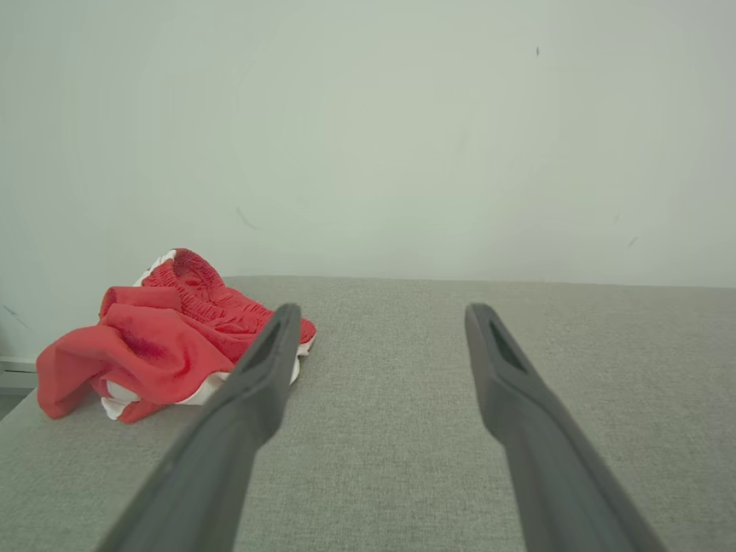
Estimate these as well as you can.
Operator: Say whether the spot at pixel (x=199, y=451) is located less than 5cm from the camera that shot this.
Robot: nope
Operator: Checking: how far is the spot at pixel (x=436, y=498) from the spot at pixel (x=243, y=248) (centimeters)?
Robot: ~49cm
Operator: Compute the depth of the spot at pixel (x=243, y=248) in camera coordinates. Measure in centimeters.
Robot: I'd estimate 62cm.
